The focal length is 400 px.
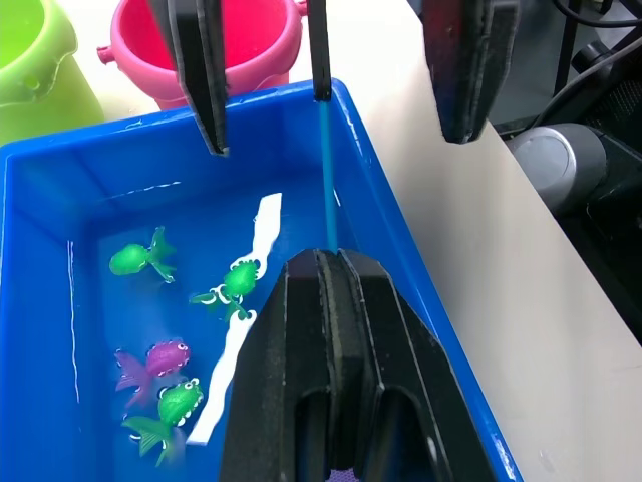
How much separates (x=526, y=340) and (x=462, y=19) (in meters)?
0.196

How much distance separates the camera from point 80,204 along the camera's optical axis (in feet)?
0.733

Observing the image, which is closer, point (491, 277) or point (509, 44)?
point (509, 44)

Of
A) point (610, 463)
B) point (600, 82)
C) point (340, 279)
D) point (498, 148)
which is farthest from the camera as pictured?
point (600, 82)

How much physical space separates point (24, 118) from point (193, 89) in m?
0.183

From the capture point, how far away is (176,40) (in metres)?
0.086

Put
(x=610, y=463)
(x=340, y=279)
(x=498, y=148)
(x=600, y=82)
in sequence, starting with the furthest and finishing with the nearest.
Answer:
(x=600, y=82), (x=498, y=148), (x=610, y=463), (x=340, y=279)

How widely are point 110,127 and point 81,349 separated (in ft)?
0.378

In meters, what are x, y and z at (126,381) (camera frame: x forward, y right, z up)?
(0.196, -0.096, -0.069)

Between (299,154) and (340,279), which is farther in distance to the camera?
(299,154)

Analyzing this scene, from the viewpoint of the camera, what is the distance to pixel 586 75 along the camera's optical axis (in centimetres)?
41.9

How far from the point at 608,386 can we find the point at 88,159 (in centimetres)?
30.2

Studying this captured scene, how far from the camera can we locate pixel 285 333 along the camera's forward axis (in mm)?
61

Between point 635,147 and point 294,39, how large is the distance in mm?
394

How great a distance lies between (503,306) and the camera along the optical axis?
0.767 ft

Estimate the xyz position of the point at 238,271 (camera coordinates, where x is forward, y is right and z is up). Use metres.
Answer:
(0.211, -0.043, -0.016)

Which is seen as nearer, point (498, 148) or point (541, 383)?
point (541, 383)

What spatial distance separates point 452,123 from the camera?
3.88 inches

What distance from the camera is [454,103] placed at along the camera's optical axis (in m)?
0.094

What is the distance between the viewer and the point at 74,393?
18.8 centimetres

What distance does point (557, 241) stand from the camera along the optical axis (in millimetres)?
255

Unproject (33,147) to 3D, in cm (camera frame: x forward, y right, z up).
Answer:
(19.4, -14.2, 4.7)

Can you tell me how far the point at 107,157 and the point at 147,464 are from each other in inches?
6.04
